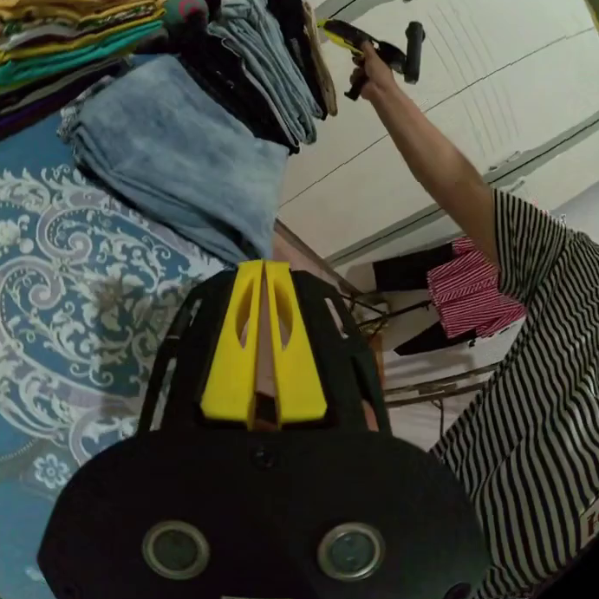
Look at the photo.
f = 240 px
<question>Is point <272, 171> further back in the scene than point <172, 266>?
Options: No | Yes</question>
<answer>Yes</answer>
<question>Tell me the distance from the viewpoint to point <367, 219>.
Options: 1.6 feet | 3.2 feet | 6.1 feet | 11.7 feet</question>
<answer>6.1 feet</answer>
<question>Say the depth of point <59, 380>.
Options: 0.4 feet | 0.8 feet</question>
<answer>0.8 feet</answer>
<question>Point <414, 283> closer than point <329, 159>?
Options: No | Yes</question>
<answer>No</answer>
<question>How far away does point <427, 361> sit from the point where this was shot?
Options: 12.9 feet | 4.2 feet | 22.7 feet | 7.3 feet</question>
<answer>7.3 feet</answer>
